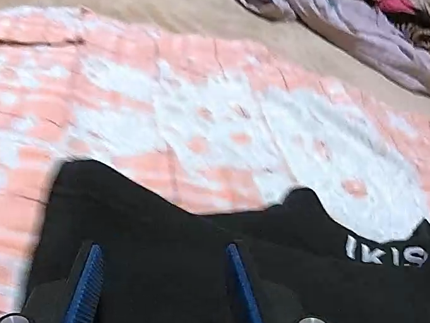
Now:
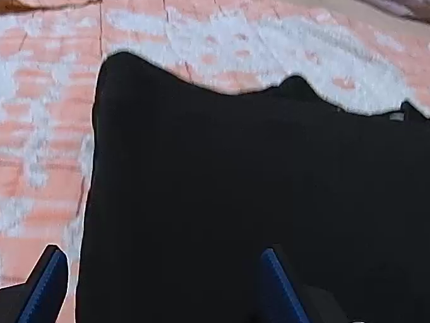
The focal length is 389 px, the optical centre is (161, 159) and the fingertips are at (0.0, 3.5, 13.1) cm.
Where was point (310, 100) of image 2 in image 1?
[316, 216]
